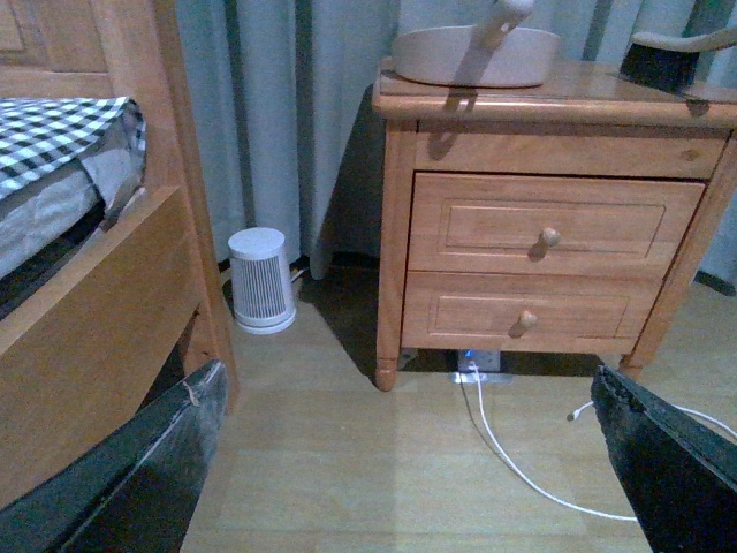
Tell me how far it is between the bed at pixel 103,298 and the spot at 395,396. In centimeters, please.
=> 54.9 cm.
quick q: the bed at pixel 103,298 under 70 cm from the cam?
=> Yep.
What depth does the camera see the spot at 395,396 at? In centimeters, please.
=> 81.7 cm.
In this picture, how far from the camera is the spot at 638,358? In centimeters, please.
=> 74.2 cm.
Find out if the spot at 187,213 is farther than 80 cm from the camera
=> Nope.
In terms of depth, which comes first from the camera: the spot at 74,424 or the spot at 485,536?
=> The spot at 74,424.
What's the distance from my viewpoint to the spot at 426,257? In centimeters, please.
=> 66.8 cm.
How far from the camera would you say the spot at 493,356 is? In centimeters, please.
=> 89.0 cm.
